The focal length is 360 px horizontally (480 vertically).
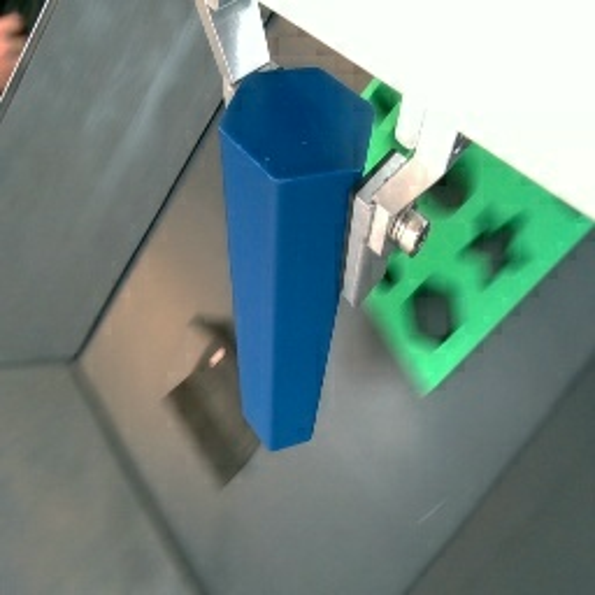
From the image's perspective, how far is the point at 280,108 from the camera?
12.9 cm

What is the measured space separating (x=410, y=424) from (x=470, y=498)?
0.082 m

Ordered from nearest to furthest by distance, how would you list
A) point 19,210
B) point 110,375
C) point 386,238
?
point 386,238 < point 19,210 < point 110,375

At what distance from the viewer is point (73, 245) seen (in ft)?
1.727

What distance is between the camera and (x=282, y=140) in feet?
0.386

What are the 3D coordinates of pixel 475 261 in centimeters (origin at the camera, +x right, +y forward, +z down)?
(18.0, 35.3, -2.6)

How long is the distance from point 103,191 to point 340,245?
1.609ft

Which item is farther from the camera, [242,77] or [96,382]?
[96,382]

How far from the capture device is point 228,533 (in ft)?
1.559

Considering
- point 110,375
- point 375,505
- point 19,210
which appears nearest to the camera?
point 375,505

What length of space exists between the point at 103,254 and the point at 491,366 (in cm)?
52.9

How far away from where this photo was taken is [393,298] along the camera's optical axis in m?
0.376

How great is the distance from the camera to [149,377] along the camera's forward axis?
1.749 feet

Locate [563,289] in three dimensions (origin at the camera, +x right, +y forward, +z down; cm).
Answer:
(28.0, 36.8, -0.6)

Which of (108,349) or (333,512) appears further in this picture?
(108,349)

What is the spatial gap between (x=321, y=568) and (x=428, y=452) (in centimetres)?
16.6

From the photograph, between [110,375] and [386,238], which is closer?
[386,238]

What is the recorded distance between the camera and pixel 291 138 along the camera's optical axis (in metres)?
0.119

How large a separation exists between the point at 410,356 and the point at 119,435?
17.08 inches

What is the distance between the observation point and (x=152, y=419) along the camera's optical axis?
0.527 m

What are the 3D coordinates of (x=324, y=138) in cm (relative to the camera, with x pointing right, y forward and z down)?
(1.1, 12.0, -4.0)

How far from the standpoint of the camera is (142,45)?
0.475m

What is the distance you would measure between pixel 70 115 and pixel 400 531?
56.9cm
